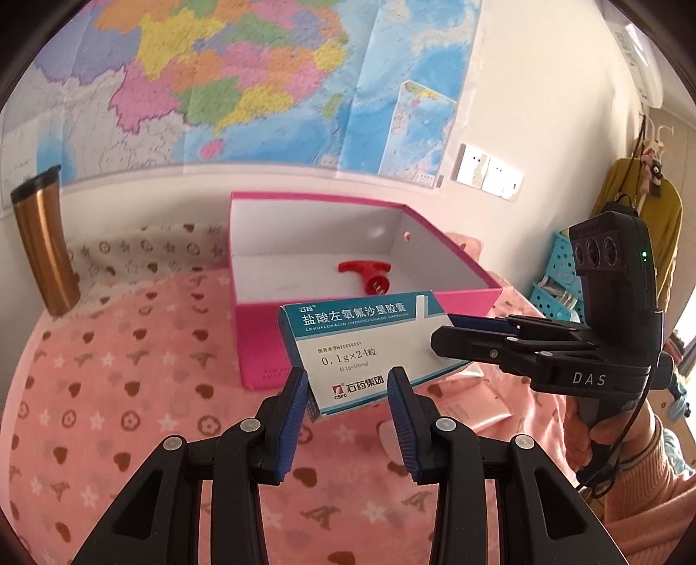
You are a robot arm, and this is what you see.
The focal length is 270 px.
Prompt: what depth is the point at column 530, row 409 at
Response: 0.263 metres

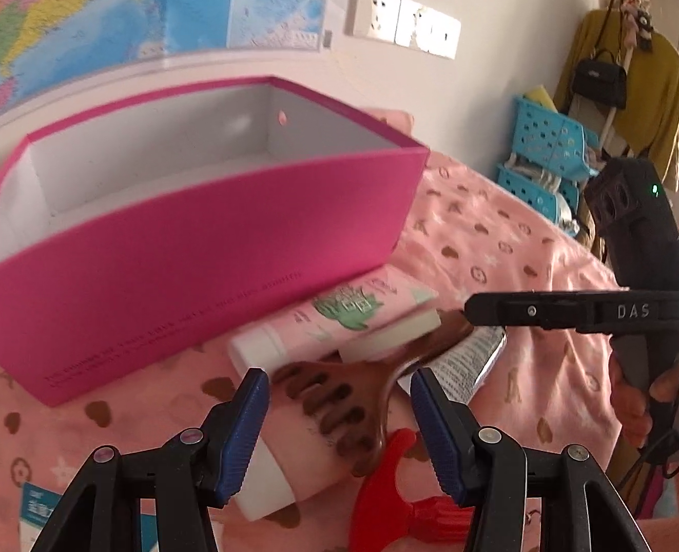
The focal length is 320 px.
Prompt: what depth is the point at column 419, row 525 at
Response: 0.101 metres

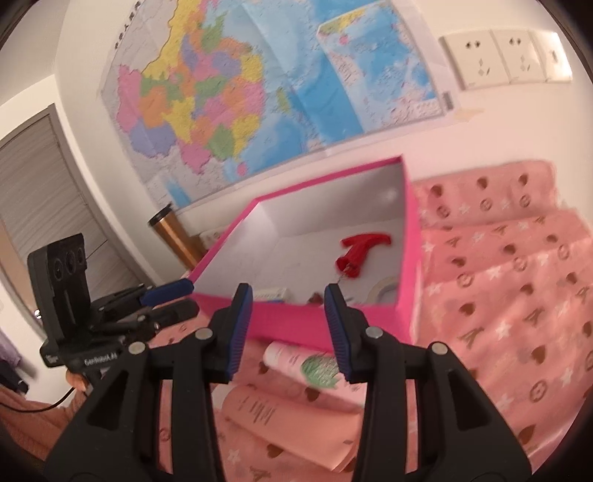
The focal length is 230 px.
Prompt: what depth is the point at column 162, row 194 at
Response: 0.706 metres

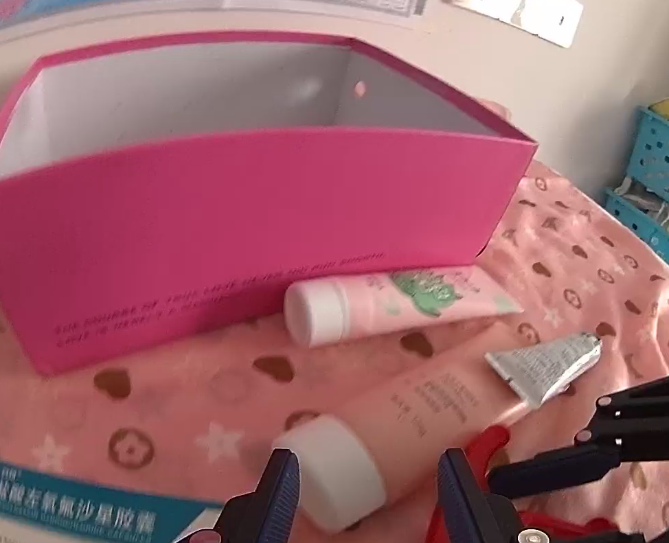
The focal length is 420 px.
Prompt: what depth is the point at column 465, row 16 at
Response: 0.443 metres

